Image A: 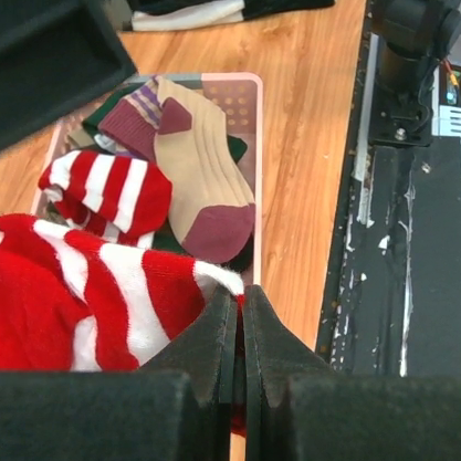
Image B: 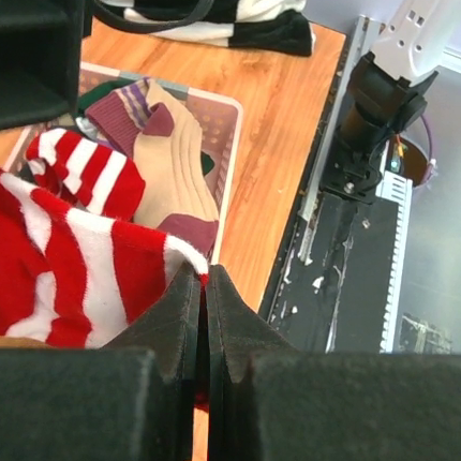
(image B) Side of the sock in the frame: left.
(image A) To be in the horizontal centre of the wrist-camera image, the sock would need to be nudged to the right.
